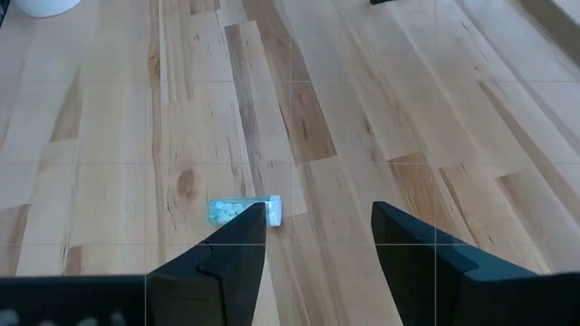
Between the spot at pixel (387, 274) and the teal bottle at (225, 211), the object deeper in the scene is the teal bottle at (225, 211).
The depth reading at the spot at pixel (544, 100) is 310 mm.
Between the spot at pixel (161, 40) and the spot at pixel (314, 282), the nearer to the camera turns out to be the spot at pixel (314, 282).
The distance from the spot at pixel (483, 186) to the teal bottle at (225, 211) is 238 mm.
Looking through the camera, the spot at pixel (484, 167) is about 279 mm away.
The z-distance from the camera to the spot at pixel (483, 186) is 270 mm.
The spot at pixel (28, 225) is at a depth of 277 mm.
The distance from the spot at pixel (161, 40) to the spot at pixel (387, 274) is 412 mm.
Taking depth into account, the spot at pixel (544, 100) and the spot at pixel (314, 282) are 307 mm apart.
